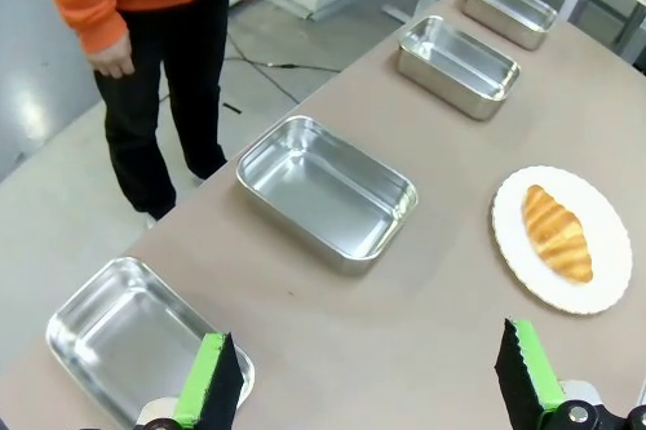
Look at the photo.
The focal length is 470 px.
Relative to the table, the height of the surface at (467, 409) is 0.000 m.
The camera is 0.462 m above the table.
